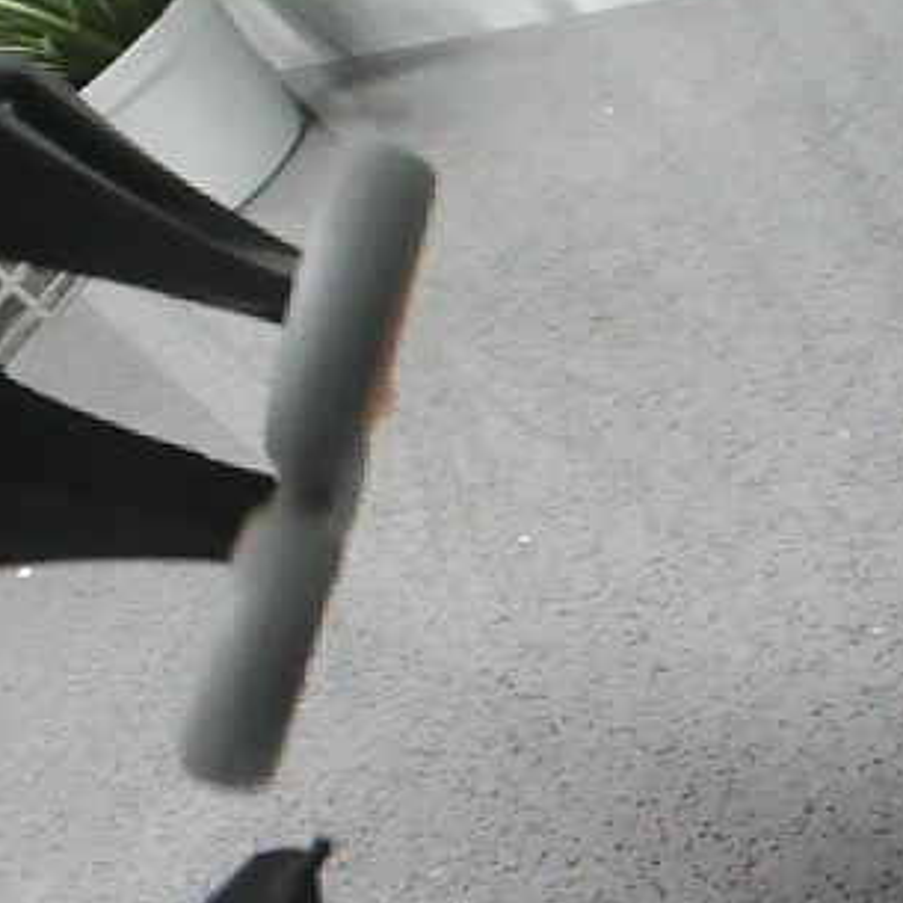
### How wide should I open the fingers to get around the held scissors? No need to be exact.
1 centimetre.

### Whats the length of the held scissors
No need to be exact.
7 centimetres.

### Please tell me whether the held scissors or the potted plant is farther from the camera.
The potted plant.

